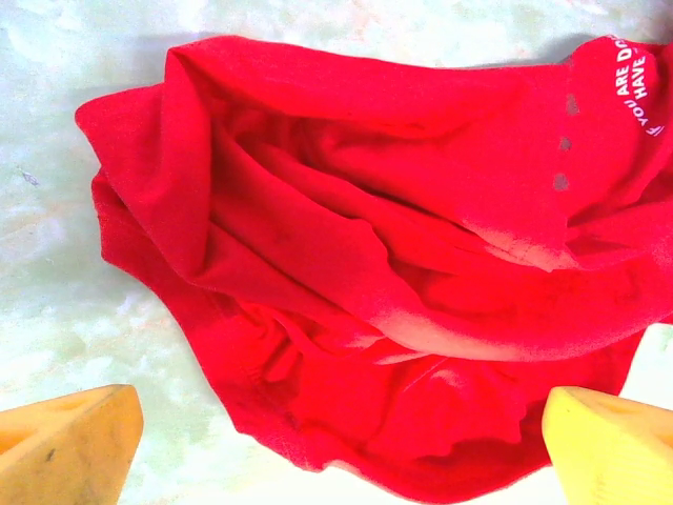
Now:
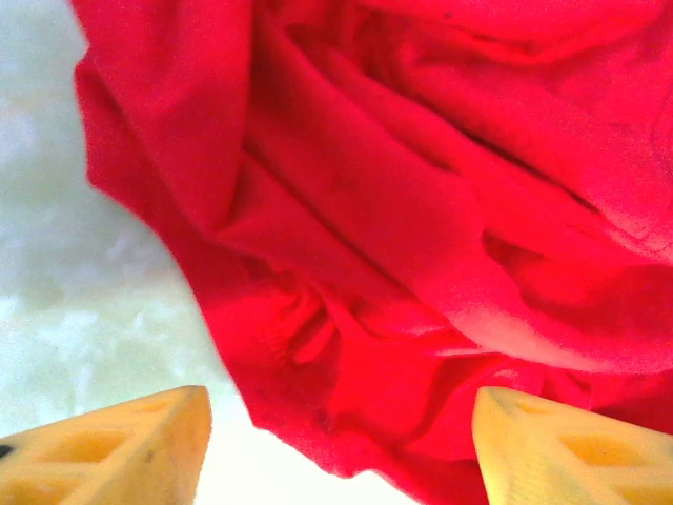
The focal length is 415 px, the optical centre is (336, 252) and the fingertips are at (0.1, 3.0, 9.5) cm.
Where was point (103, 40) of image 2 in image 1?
[110, 161]
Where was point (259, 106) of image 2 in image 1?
[219, 190]
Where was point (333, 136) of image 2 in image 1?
[273, 206]
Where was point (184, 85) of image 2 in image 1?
[166, 182]
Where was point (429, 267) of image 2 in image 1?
[350, 288]
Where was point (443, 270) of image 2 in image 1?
[360, 289]
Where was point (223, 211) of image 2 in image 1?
[198, 264]
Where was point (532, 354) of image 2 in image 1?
[445, 347]
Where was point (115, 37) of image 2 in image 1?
[118, 158]
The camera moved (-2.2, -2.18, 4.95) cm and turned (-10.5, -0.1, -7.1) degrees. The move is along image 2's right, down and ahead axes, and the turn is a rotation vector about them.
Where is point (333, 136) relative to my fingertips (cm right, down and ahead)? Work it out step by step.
Match in image 1: (273, 206)
Lens distortion: small
Corrected for the turn = (273, 206) rotated by (10.5, 0.1, 7.1) degrees = (282, 119)
Parallax in x = 282 - 333 = -51 px
Pixels from centre = 282 - 336 = -54 px
Depth = (focal length * move right - pixels from centre * move ahead) / parallax = (415 * (-2.2) - (-54) * 4.95) / (-51) = (-913 - (-267.3)) / (-51) = -645.7 / (-51) = 12.7 cm
Right of the camera = (x - centre x) * depth / focal length = (333 - 336) * 12.7 / 415 = -0.1 cm
Down from the camera = (y - centre y) * depth / focal length = (136 - 252) * 12.7 / 415 = -3.5 cm
Offset = (right, down, depth) - fingertips = (-0.1, -3.5, 12.7) - (0.1, 3.0, 9.5) = (-0.2, -6.5, 3.2) cm
Between the fingers? no
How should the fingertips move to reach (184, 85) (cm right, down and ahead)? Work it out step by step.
Match in image 1: (166, 182)
Lens distortion: small, but there's too little parallax to triangulate reliably
Estimated depth: about 12.1 cm
Right of the camera = (x - centre x) * depth / focal length = (184 - 336) * 12.1 / 415 = -4.4 cm
Down from the camera = (y - centre y) * depth / focal length = (85 - 252) * 12.1 / 415 = -4.9 cm
Offset = (right, down, depth) - fingertips = (-4.4, -4.9, 12.1) - (0.1, 3.0, 9.5) = (-4.5, -7.9, 2.6) cm
Between the fingers? no
